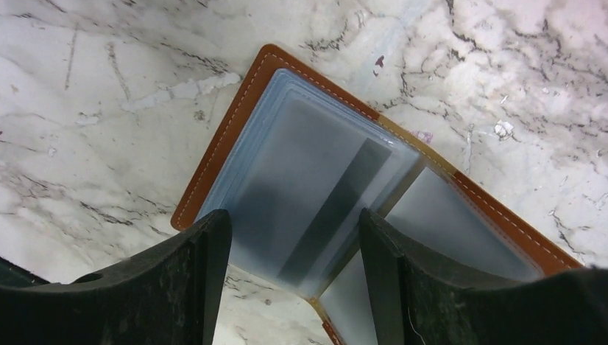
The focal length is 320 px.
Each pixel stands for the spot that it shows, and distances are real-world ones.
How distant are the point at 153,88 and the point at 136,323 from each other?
11.5 centimetres

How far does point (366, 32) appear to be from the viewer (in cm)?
13.1

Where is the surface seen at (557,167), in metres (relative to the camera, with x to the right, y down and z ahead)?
(0.113, -0.002, 0.140)

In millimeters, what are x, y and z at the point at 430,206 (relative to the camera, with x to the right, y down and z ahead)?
(56, 15, 140)

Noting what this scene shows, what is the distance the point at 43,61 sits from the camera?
14.9cm

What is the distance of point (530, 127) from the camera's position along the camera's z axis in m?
0.136

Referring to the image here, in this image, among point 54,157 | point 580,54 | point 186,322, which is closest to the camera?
point 186,322

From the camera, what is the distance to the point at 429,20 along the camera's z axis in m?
0.127

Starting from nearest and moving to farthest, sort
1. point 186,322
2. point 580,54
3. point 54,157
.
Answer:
point 186,322 → point 580,54 → point 54,157

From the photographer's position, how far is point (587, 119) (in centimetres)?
13.3

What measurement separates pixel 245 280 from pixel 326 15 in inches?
5.54

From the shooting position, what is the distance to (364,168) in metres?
0.143

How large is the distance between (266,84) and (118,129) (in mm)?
79

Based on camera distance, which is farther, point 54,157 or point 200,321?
point 54,157

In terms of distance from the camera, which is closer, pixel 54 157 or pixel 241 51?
pixel 241 51

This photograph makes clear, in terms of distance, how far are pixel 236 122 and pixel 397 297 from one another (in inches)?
4.07

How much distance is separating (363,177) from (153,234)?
4.67 inches

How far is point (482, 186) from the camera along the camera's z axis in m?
0.147

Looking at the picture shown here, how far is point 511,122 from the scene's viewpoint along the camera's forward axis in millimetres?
136

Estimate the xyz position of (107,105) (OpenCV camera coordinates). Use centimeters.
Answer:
(-9.5, -3.2, 15.3)

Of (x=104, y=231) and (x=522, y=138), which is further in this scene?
(x=104, y=231)

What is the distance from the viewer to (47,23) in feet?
0.470

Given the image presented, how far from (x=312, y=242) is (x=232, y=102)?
7.7cm
